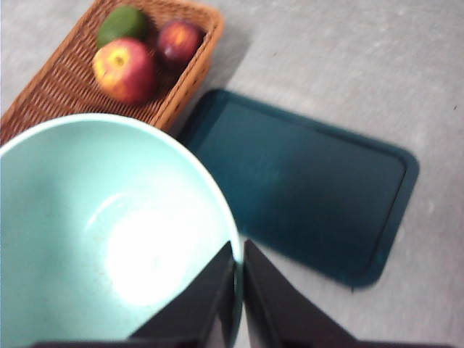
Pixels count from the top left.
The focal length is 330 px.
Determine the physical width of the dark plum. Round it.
0.05 m.
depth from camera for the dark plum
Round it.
0.39 m.
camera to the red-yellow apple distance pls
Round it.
0.38 m.
